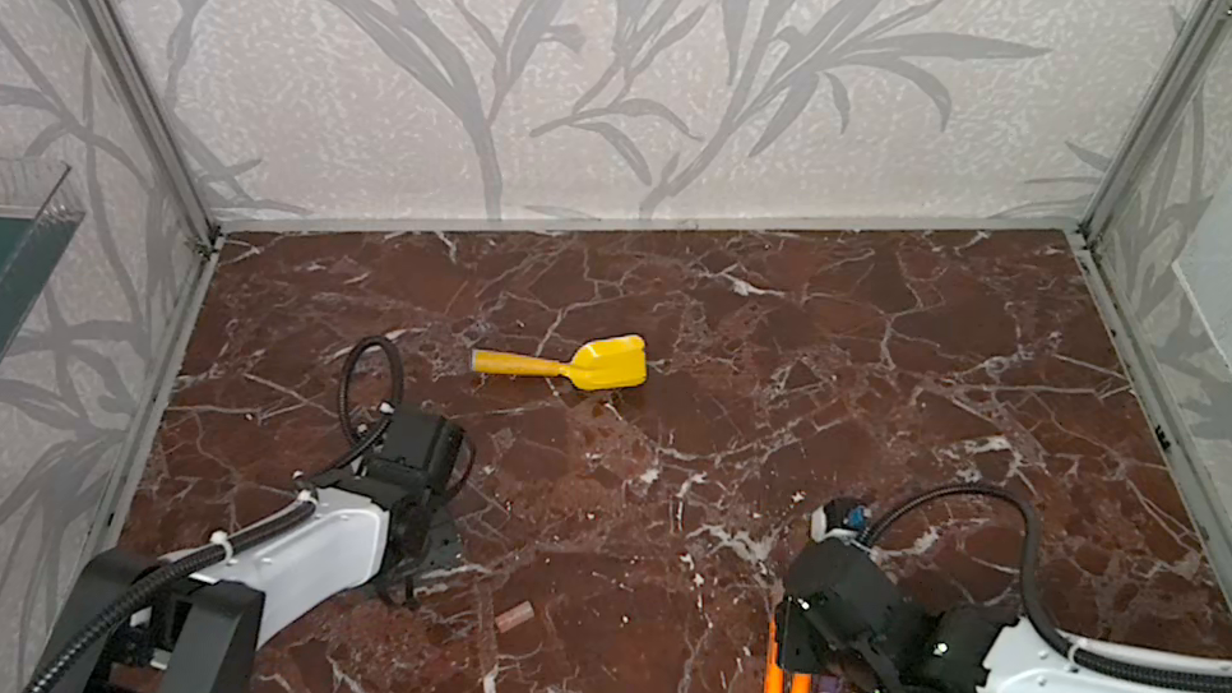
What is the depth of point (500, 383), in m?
1.088
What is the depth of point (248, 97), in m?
1.124
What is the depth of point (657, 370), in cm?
109.0
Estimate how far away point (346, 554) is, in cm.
62.4
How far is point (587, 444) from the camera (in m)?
1.031
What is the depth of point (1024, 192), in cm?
125.5
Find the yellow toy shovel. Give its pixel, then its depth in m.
(608, 361), 1.102 m
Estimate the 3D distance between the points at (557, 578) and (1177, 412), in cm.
76.0
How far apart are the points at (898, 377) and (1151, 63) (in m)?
0.472
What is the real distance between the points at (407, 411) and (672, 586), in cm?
33.3
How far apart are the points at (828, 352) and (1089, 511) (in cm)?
31.8
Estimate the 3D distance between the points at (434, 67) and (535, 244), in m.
0.262
